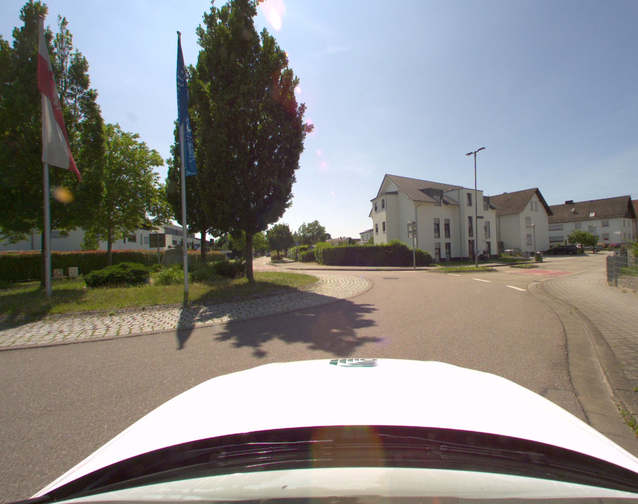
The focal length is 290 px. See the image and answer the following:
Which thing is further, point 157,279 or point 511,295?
point 157,279

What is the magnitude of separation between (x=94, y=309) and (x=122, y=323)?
5.92 ft

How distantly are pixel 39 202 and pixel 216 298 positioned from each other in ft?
23.8

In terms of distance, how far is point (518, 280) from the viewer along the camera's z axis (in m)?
12.8

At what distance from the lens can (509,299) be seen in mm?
7684

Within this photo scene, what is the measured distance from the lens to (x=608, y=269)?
33.3ft

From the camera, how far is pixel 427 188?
32.6 metres

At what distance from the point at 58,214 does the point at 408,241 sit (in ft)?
95.0

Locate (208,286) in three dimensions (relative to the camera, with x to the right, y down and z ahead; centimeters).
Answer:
(-362, 115, 1035)

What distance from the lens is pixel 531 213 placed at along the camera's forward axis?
43468 millimetres

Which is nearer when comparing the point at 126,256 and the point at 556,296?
the point at 556,296

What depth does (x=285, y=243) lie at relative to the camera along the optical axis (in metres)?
45.4

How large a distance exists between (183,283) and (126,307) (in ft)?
10.2

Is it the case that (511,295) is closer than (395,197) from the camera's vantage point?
Yes

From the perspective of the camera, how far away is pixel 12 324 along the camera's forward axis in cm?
684

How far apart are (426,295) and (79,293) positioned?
10359 mm

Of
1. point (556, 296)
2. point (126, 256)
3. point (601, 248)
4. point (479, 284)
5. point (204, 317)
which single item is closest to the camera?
point (204, 317)

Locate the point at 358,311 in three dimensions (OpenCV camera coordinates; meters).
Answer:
(0.95, 1.36, 6.74)

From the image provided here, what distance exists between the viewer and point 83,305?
7947 millimetres

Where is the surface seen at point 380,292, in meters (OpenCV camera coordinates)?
(2.12, 1.33, 9.66)

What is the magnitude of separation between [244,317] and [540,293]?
8.99 meters

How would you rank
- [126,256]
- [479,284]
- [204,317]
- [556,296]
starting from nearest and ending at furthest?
[204,317] < [556,296] < [479,284] < [126,256]

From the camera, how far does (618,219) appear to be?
54.5m
